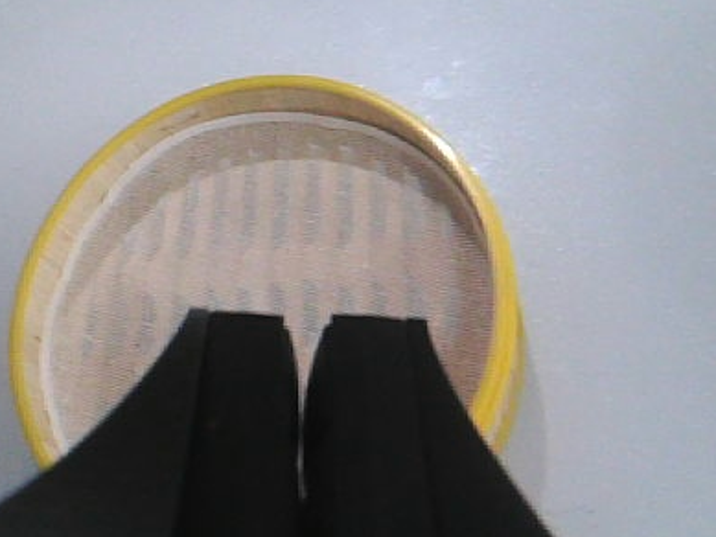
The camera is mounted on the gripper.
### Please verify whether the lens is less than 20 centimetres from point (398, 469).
Yes.

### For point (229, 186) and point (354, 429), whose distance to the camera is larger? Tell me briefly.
Point (229, 186) sits farther back.

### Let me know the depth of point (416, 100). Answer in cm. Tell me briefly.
Depth: 48.1 centimetres.

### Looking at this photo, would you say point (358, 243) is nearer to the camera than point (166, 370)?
No.

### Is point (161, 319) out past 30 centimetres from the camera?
Yes.

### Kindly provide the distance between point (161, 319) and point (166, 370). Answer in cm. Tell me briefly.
Straight line: 34.4 centimetres.

